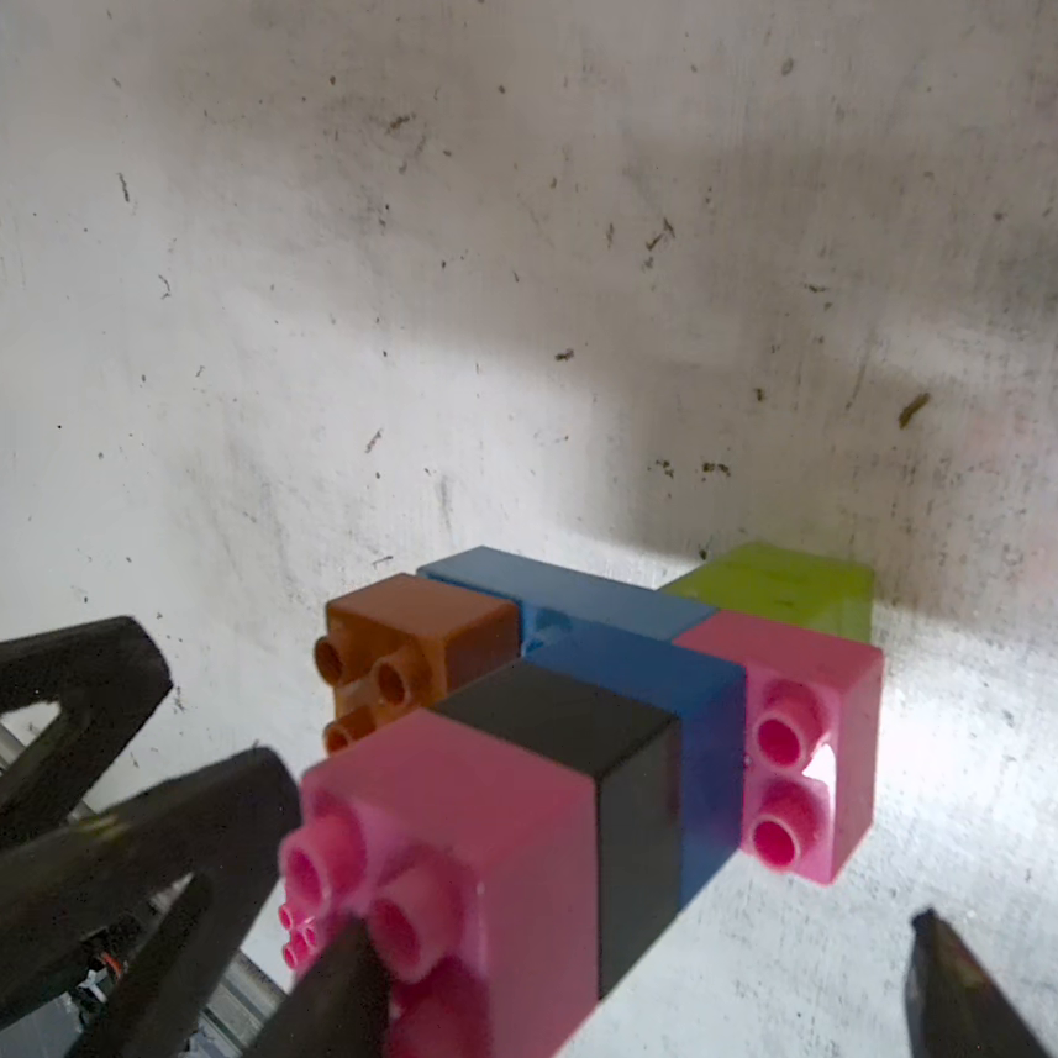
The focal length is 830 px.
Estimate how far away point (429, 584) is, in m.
0.174
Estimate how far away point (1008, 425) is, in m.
0.155
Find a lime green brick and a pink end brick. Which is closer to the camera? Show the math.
Lime green brick: pixel (775, 584), depth ≈ 17.3 cm
Pink end brick: pixel (817, 677), depth ≈ 13.3 cm
Depths: 13.3 < 17.3
Closer: pink end brick
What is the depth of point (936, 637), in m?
0.170
